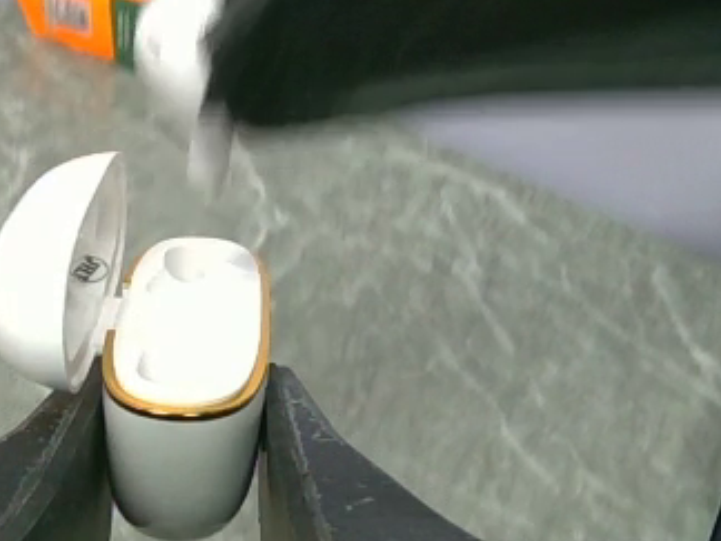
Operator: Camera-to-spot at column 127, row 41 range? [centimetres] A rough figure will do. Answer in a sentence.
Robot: The camera's distance to the spot at column 127, row 41 comes out to 72 centimetres.
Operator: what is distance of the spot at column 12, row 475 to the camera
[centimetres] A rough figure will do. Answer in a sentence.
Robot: The camera's distance to the spot at column 12, row 475 comes out to 9 centimetres.
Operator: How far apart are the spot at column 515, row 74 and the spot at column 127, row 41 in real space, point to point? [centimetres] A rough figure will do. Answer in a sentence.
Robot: The actual distance between the spot at column 515, row 74 and the spot at column 127, row 41 is close to 68 centimetres.
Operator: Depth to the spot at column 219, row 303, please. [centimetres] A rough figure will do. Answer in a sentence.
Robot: The distance between the lens and the spot at column 219, row 303 is 13 centimetres.
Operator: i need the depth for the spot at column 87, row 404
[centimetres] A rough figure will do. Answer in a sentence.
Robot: By my estimate, the spot at column 87, row 404 is 12 centimetres from the camera.
